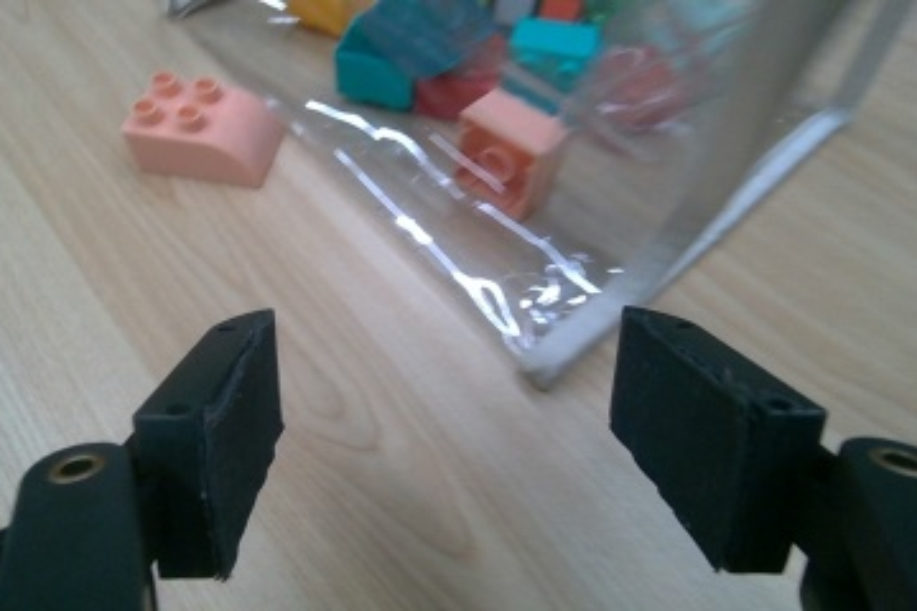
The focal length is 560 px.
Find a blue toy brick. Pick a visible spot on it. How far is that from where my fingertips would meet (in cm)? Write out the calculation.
Where the fingertips would meet: at (442, 348), depth ≈ 11.2 cm
Blue toy brick: at (370, 82), depth ≈ 21.9 cm
Ahead = object depth - fingertip depth = 21.9 - 11.2 = 10.7 cm
Right of the fingertips ≈ -2.0 cm
Down from the fingertips ≈ -9.7 cm
Distance = sqrt(ahead^2 + right^2 + down^2) = sqrt(10.7^2 + (-2.0)^2 + (-9.7)^2) = 14.6 cm
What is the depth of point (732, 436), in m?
0.070
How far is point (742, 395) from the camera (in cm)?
7.0
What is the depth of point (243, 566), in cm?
13.6
